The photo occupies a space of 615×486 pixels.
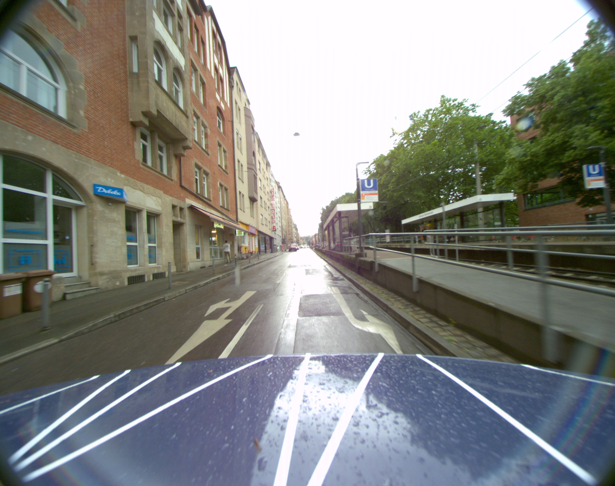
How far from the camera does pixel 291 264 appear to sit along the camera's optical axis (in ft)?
59.1

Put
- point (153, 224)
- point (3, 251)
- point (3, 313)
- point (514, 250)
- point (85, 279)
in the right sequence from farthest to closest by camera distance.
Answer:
1. point (514, 250)
2. point (153, 224)
3. point (85, 279)
4. point (3, 251)
5. point (3, 313)

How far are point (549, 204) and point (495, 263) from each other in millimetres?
23207

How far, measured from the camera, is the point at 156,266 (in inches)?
393

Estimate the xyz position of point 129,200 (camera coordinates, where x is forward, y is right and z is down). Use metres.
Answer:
(8.40, -6.97, -1.75)

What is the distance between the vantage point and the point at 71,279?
21.9 feet

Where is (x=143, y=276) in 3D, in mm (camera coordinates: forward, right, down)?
(8802, -6718, 1260)

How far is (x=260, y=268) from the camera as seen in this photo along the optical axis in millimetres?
15837

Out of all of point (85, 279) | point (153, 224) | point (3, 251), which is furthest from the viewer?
point (153, 224)

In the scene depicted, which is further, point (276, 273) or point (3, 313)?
point (276, 273)

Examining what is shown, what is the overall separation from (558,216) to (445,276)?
31819 millimetres

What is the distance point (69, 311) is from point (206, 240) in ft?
31.6

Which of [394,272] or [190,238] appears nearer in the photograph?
[394,272]

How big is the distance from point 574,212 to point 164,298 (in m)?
36.3

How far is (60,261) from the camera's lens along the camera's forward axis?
21.0 ft

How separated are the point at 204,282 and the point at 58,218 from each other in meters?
4.88

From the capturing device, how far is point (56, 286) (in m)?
5.73

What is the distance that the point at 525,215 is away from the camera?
2762cm

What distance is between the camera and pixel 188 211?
41.3 feet

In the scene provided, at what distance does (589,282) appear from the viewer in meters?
6.58

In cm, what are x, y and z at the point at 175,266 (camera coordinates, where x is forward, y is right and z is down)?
(1195, -738, 116)

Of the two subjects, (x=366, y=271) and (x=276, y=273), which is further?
(x=276, y=273)

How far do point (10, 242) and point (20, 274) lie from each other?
31.9 inches
